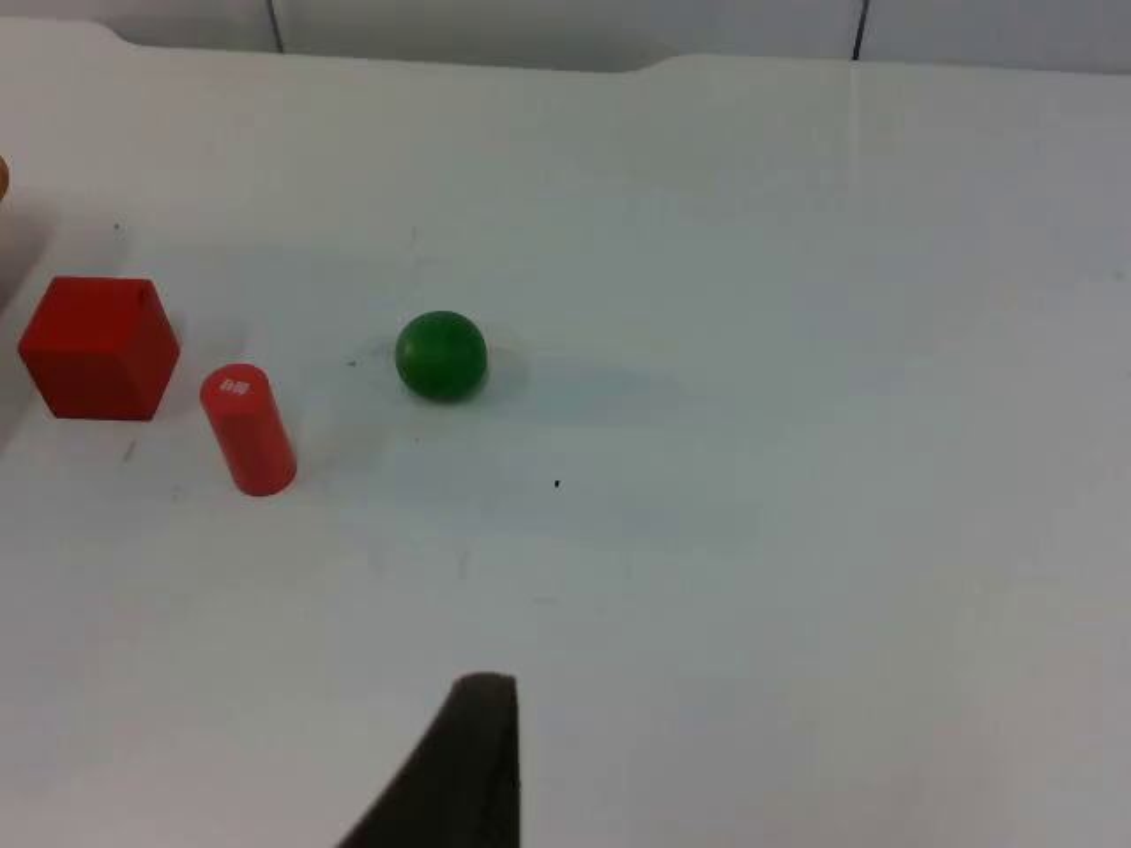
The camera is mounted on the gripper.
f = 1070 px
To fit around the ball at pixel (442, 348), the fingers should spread 4.4 cm.
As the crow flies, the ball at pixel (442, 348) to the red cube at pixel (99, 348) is 15.4 cm.
